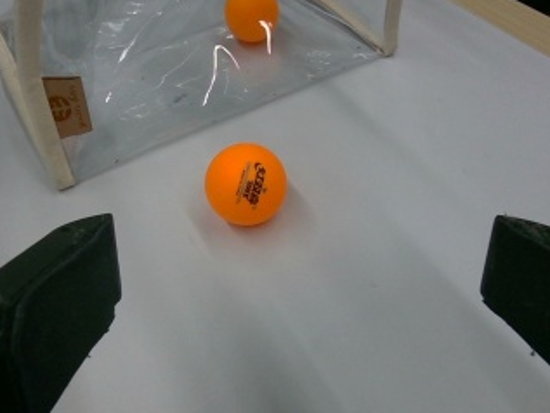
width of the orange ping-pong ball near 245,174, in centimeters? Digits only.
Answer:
3.7
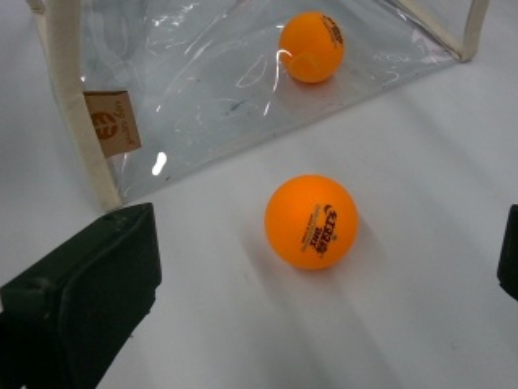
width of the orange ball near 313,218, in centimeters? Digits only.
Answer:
3.8
